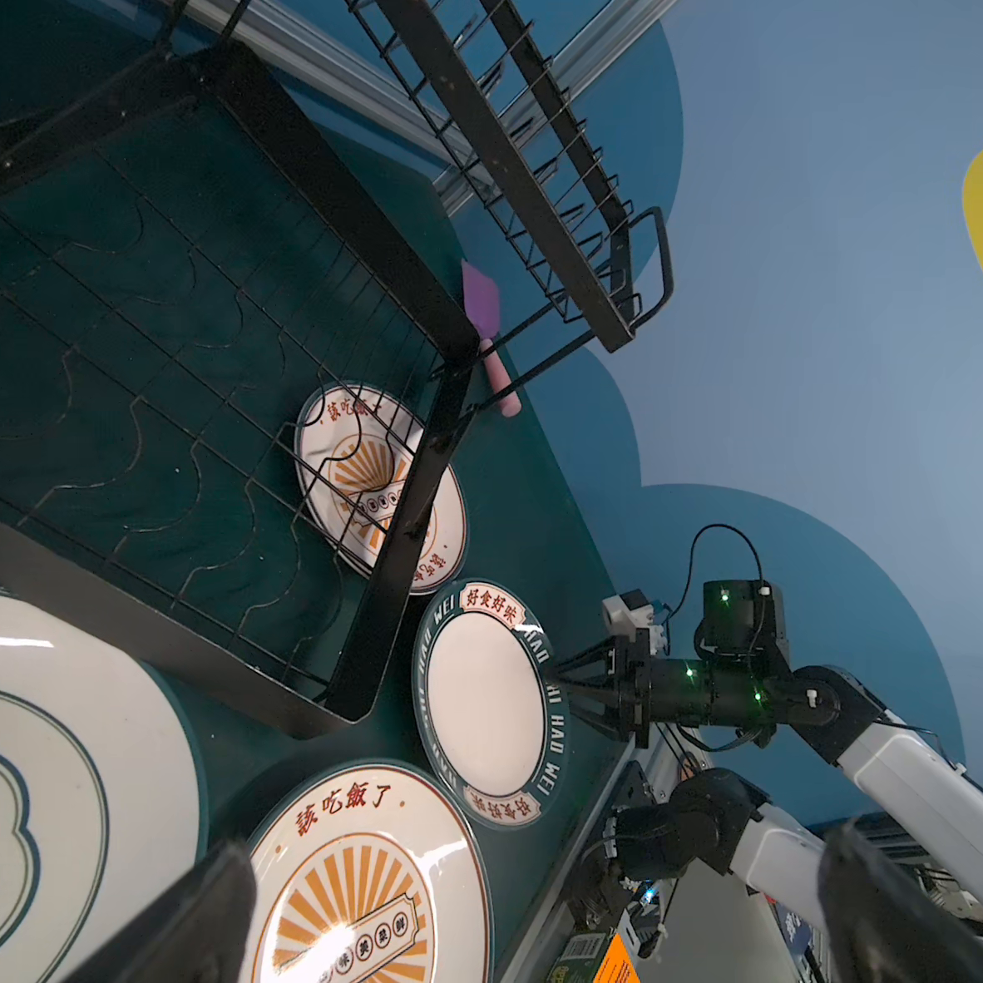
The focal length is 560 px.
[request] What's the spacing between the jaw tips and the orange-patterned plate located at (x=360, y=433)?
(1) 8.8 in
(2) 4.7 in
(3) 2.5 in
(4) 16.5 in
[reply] 4
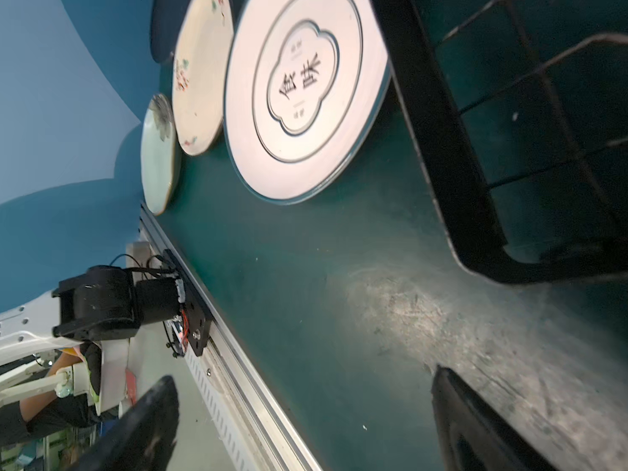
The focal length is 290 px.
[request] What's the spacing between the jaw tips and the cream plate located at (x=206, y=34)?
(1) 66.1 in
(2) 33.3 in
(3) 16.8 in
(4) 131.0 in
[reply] 3
